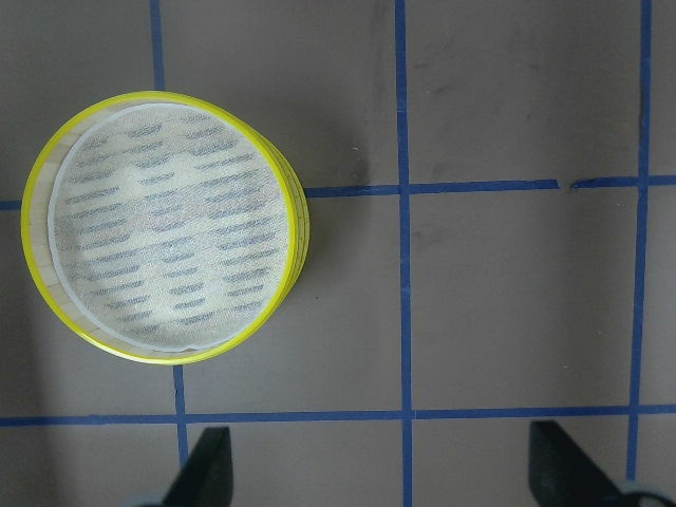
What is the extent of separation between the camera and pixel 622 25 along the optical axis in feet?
1.526

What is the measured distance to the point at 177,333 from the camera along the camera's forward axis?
1.391 feet

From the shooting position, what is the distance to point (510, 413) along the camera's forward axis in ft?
1.689

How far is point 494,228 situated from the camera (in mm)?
492

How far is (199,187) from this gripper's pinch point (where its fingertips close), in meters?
0.306

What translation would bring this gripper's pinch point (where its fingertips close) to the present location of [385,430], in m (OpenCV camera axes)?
(0.033, 0.133, 0.362)

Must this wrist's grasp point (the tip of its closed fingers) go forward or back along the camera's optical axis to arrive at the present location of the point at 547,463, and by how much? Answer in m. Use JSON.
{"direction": "back", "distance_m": 0.028}

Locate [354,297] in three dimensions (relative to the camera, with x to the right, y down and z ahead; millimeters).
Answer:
(10, 49, 506)

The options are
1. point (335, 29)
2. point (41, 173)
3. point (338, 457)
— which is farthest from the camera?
point (338, 457)

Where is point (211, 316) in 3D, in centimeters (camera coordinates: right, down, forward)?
(-11.5, 5.7, 42.2)

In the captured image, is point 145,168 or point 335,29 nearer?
point 145,168

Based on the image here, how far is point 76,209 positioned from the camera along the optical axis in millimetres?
413

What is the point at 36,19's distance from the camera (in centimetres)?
48.5

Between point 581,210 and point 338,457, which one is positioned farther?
point 338,457

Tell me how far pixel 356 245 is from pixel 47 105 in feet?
1.135

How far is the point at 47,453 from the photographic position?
540 millimetres

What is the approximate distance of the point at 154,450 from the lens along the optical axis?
0.534m

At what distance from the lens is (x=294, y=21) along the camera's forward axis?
0.475 meters

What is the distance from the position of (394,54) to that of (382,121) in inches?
2.57

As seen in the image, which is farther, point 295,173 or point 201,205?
point 295,173

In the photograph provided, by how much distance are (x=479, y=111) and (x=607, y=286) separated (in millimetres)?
221

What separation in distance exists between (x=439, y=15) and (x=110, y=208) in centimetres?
35.2

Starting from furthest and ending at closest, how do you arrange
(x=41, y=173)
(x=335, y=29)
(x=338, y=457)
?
(x=338, y=457) > (x=335, y=29) > (x=41, y=173)

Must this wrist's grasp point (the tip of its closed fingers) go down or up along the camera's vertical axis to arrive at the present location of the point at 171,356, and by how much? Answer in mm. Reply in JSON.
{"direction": "down", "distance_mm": 27}

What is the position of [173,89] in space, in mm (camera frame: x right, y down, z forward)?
(-171, -161, 488)

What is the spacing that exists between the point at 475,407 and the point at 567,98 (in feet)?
1.069

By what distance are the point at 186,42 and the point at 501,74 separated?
310 millimetres
